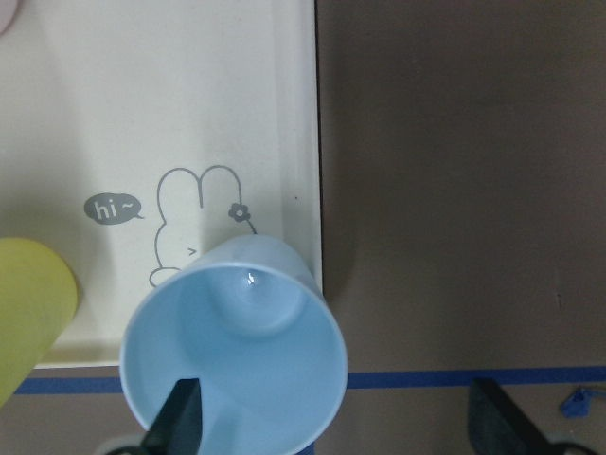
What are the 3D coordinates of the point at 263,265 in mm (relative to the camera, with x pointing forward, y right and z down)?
(147, -14, 12)

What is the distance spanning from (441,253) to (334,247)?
0.185 feet

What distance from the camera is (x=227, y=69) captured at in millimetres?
206

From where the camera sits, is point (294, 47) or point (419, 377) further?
point (419, 377)

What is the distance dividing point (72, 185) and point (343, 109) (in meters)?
0.14

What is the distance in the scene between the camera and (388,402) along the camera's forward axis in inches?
9.83

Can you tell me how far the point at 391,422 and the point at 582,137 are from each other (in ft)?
0.60

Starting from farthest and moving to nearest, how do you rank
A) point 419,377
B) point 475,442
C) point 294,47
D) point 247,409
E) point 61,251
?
point 419,377, point 61,251, point 294,47, point 247,409, point 475,442

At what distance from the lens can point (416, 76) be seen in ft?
0.69

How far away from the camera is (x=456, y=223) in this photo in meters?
0.23

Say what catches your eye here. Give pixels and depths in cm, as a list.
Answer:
- light blue cup [238, 351]: 21.5 cm

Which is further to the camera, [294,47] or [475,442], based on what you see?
[294,47]

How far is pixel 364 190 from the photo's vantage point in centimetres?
22.2

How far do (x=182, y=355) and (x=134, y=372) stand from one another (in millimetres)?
36

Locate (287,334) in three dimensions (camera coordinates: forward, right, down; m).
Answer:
(0.222, -0.009, 0.053)

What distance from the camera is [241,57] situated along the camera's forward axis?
20.5 cm

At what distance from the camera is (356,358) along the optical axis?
243 millimetres

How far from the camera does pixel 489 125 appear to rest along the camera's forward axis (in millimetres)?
216
